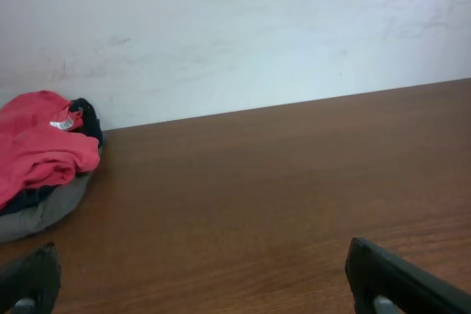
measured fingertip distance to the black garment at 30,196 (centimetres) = 33
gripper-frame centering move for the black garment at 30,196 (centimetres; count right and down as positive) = -21, 13
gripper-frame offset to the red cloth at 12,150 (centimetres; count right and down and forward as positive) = -26, 10, 29
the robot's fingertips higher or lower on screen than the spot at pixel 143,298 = higher
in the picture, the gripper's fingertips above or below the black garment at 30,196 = below
